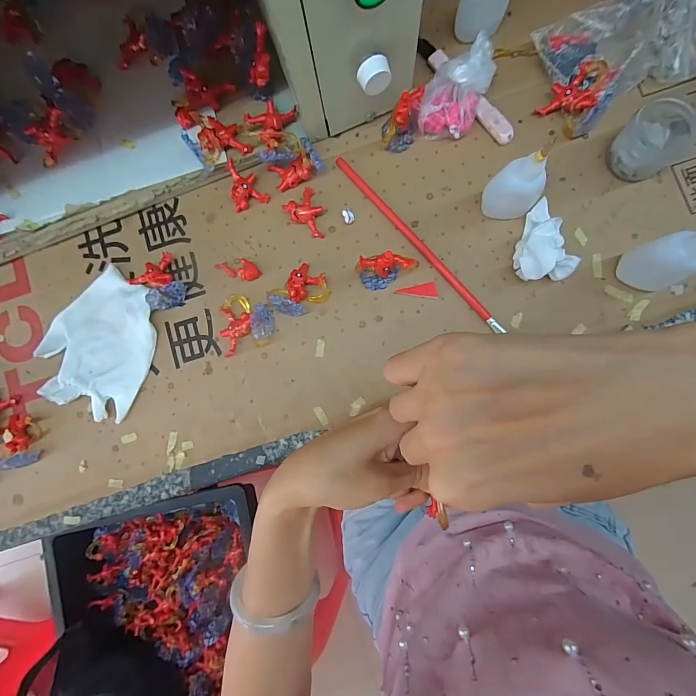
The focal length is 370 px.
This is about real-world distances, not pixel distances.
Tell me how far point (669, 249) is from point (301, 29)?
0.32m

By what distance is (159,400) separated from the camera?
367 millimetres

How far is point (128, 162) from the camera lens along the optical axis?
0.37m

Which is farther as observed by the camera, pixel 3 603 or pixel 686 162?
pixel 3 603

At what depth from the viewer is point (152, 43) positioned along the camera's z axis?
35.9 cm

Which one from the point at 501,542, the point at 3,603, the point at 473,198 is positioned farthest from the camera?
the point at 3,603

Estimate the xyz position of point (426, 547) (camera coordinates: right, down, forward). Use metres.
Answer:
(0.080, 0.203, 0.377)

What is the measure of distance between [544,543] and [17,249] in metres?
0.58

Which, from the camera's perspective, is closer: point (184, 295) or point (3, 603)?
point (184, 295)

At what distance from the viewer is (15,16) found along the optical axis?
376mm

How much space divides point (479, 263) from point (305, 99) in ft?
0.69

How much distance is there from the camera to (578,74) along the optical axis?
1.115ft

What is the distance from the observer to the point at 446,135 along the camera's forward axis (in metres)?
0.36

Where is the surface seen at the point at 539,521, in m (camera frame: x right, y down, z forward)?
(0.185, 0.167, 0.356)

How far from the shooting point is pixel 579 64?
1.116 ft

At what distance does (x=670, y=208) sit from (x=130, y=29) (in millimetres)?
548

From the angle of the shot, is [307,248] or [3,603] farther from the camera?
[3,603]

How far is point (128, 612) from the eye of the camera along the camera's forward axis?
57.7 centimetres

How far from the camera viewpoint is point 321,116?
34.3 cm

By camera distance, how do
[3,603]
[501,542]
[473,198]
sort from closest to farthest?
[501,542], [473,198], [3,603]

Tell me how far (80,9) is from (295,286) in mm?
369

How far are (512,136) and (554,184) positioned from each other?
0.06m

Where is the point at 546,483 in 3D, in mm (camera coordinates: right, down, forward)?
(71, 48, 132)
